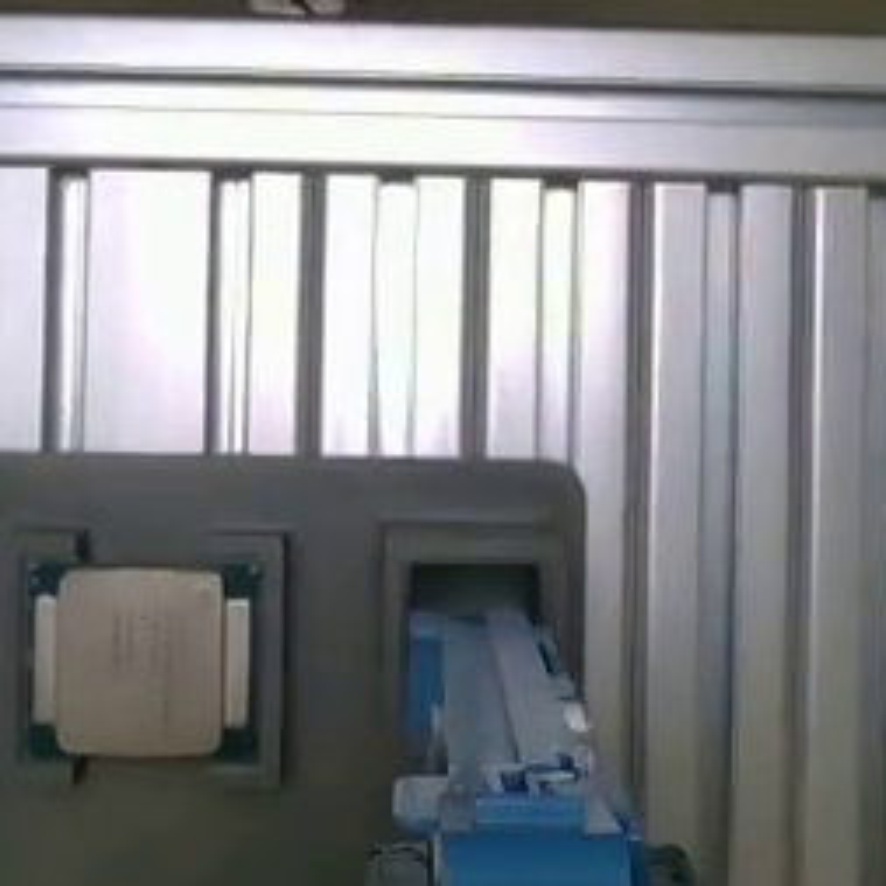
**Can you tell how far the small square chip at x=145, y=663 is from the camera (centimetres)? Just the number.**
30.7

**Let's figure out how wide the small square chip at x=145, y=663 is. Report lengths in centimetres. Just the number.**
4.9

